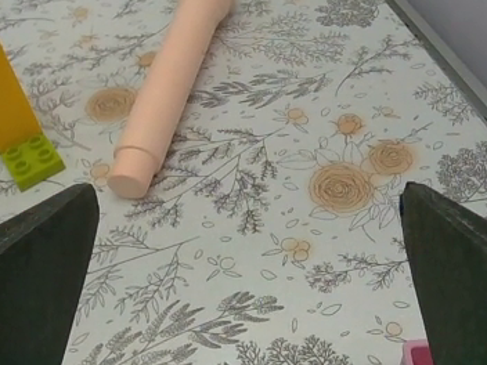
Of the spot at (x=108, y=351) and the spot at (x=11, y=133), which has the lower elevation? spot at (x=108, y=351)
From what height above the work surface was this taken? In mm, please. 267
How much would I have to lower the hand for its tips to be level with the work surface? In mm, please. 149
